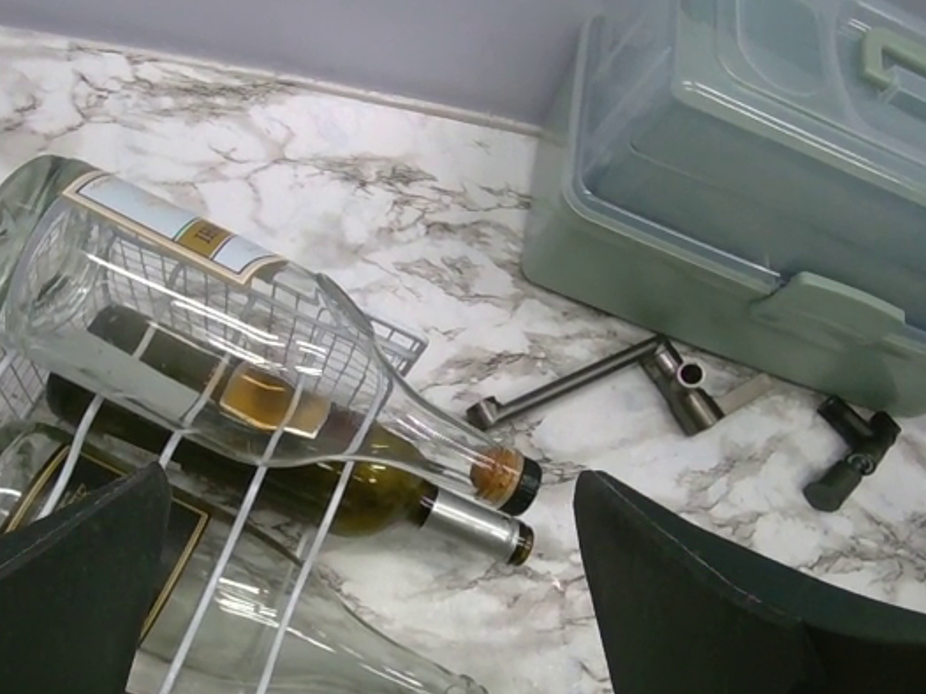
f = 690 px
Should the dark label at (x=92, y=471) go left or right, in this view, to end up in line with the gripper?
right
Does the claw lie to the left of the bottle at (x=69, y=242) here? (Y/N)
N
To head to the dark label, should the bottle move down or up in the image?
down
